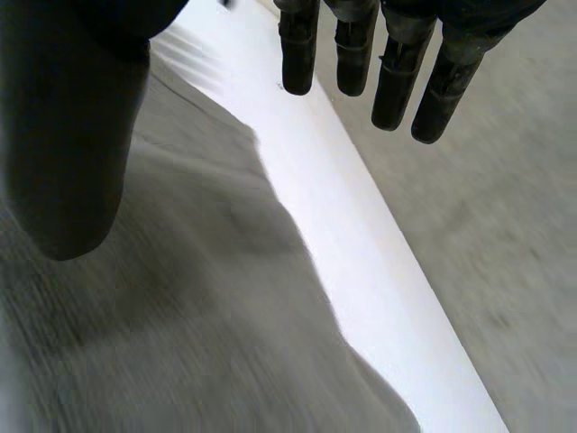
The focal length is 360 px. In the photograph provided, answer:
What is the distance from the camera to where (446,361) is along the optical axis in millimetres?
497

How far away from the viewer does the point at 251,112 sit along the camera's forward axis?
43.5 cm

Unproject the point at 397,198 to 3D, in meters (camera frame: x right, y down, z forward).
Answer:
(0.212, -0.028, 0.674)

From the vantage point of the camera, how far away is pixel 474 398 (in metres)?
0.504

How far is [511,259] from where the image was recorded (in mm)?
563

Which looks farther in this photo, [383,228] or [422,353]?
[383,228]

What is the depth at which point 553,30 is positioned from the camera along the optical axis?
0.537 meters

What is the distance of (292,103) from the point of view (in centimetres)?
56.9

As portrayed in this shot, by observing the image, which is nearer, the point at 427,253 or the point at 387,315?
the point at 387,315

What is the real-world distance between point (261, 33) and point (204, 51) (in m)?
0.259

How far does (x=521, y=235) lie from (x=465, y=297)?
0.439 feet

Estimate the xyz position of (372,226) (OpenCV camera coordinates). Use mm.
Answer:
(136, 21, 553)

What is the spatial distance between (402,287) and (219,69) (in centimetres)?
38.6

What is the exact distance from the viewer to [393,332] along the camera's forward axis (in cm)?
41.1

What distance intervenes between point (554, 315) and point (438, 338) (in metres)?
0.182

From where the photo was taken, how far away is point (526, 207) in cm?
55.2

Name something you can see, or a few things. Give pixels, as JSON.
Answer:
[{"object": "towel", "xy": [179, 299]}]
